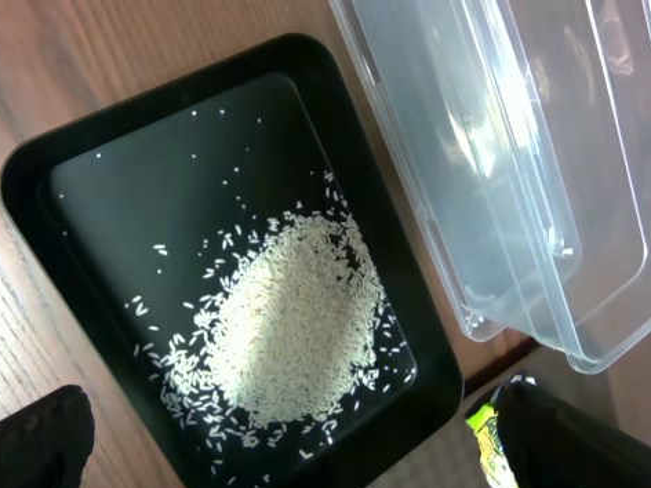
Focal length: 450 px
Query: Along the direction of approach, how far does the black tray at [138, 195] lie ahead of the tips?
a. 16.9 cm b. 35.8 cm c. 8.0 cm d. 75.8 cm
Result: a. 16.9 cm
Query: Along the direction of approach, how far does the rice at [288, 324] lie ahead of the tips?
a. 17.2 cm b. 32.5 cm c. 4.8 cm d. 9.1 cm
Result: a. 17.2 cm
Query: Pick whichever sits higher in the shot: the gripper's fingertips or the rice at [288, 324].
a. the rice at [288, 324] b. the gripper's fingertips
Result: a. the rice at [288, 324]
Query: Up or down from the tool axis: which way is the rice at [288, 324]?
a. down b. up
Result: a. down
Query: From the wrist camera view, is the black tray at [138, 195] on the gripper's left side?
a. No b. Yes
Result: b. Yes
